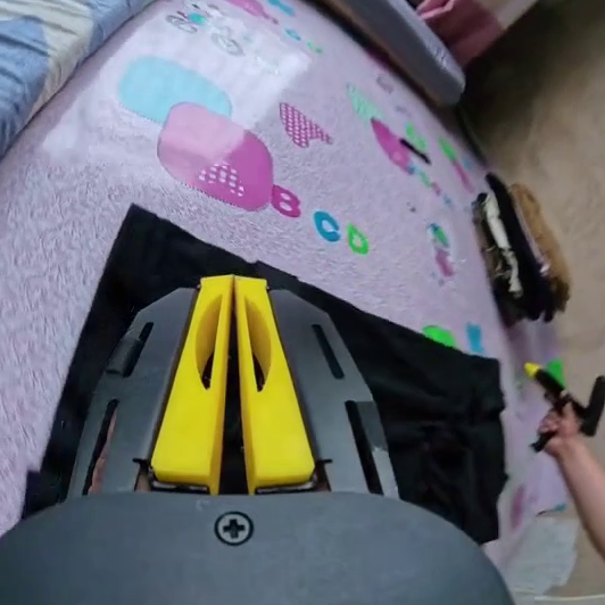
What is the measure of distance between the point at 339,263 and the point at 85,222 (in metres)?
0.308

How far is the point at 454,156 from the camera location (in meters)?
1.104

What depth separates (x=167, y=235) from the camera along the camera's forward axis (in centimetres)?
25.6

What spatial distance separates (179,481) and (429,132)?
4.009 ft

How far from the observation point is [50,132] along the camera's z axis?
21.3 centimetres

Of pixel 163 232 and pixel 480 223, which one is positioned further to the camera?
pixel 480 223

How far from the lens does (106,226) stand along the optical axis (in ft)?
0.774

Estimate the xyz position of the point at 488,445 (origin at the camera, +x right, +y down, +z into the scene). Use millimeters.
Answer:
(377, 281, 554)

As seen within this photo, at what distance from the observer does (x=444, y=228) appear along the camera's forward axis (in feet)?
2.429

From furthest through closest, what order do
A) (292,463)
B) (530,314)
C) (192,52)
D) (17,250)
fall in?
(530,314)
(192,52)
(17,250)
(292,463)

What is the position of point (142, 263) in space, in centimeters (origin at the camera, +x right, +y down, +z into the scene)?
(-12.5, -3.0, 22.8)

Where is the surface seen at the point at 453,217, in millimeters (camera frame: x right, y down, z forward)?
(420, -223, 820)

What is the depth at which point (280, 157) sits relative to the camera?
414 millimetres

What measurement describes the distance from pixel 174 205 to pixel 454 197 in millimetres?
878

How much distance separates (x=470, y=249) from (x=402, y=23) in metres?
0.859

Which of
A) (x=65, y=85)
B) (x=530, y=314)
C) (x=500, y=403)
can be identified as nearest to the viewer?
(x=65, y=85)

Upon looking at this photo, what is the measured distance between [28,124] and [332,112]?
20.91 inches

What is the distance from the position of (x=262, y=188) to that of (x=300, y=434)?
349 mm

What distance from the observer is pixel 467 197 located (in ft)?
3.355

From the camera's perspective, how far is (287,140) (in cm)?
43.8

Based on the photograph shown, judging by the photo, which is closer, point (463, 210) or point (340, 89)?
point (340, 89)

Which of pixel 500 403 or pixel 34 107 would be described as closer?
pixel 34 107

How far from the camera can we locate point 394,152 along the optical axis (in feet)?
2.270
